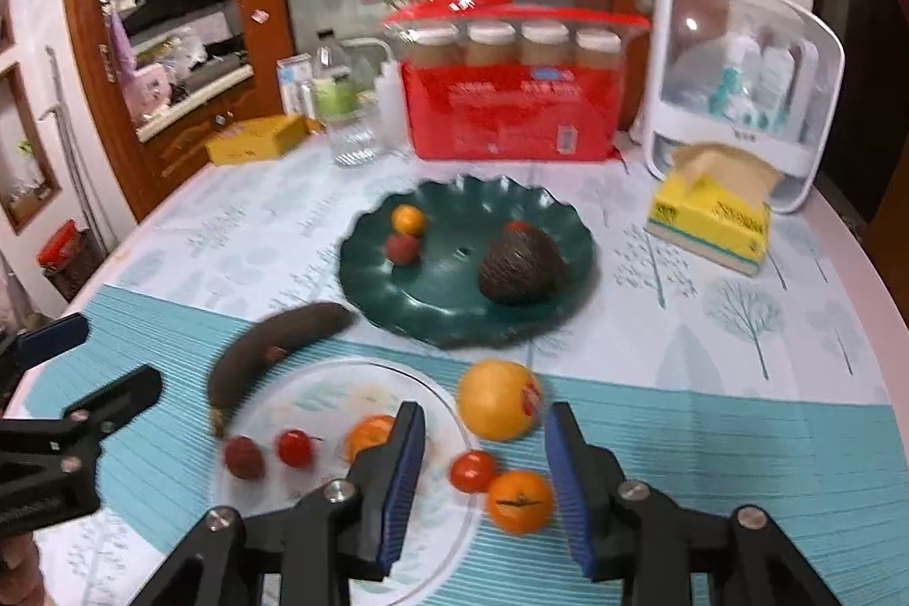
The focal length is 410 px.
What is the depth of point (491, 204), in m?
0.444
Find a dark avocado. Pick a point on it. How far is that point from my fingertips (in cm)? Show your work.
Where the fingertips would meet: at (487, 419), depth ≈ 12.9 cm
Dark avocado: at (521, 262), depth ≈ 31.3 cm
Ahead = object depth − fingertip depth = 31.3 − 12.9 = 18.4 cm
Right of the fingertips ≈ 2.8 cm
Down from the fingertips ≈ -7.1 cm
Straight-line distance = √(ahead² + right² + down²) = √(18.4² + 2.8² + (-7.1)²) = 19.9 cm
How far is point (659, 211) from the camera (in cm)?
39.5
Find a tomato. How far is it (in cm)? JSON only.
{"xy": [473, 470], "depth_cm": 22.9}
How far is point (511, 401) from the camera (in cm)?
23.9
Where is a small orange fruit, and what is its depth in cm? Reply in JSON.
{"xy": [409, 218], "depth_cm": 40.1}
